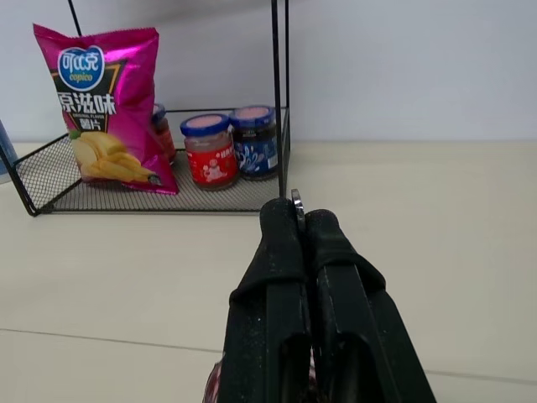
The physical width of the jar near x=207, y=138 comes out to 0.055 m.
Seen from the camera, the jar near x=207, y=138 lies at a depth of 0.382 m.
In the real world, the longest dimension of the jar near x=207, y=138 is about 0.092 m.
